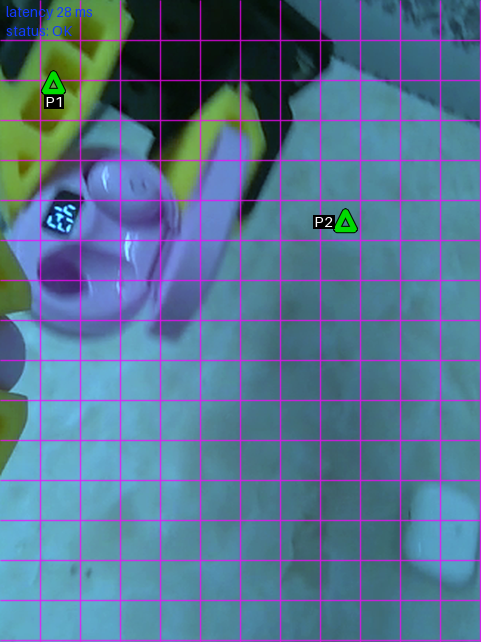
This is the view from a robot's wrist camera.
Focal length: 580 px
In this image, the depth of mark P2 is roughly 0.515 m.
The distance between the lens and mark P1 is 0.153 m.
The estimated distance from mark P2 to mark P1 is 0.389 m.
